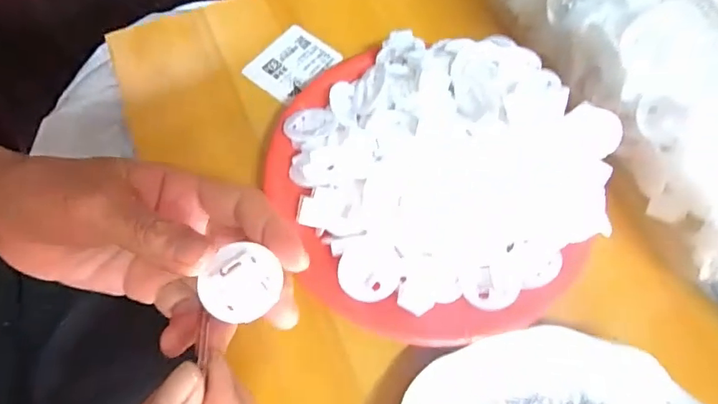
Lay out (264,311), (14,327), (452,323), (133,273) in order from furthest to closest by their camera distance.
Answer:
(14,327)
(452,323)
(133,273)
(264,311)

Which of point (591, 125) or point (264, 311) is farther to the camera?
point (591, 125)

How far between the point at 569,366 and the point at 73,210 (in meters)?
0.252

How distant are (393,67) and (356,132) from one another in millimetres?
54

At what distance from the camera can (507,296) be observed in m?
0.277

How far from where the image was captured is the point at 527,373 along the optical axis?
26.5cm

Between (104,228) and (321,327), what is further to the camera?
(321,327)

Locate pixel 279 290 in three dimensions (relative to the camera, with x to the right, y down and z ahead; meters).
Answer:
(-0.033, 0.036, 0.204)

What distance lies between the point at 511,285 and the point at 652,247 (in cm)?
9.6

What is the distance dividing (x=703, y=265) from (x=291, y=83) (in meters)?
0.282

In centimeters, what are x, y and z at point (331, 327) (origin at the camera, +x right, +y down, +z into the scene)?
(-1.5, 7.1, 28.3)

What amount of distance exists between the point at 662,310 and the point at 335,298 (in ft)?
0.655

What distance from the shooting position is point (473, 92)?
290 millimetres

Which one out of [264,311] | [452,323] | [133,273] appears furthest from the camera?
[452,323]

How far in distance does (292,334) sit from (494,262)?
4.87 inches

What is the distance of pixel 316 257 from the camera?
0.284 m

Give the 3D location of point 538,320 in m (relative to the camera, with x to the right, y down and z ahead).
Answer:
(0.096, 0.064, 0.267)

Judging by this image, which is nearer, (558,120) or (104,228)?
(104,228)

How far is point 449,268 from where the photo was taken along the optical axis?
0.291 m

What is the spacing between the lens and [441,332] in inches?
10.41

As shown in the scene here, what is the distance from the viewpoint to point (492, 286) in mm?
280

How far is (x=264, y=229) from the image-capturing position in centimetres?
21.4

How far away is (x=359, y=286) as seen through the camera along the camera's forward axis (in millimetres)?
279
